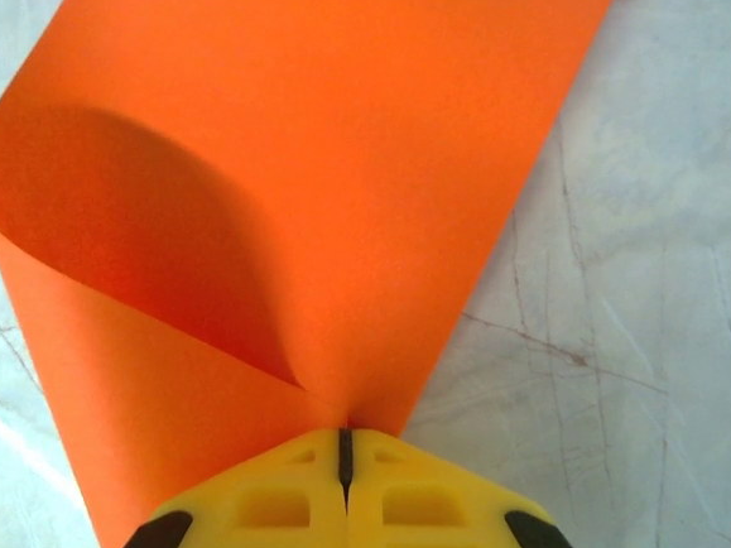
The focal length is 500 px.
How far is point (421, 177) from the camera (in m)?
0.083
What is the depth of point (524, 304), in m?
0.085
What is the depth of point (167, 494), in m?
0.097
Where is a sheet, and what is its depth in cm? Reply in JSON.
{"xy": [322, 155], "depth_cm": 8.6}
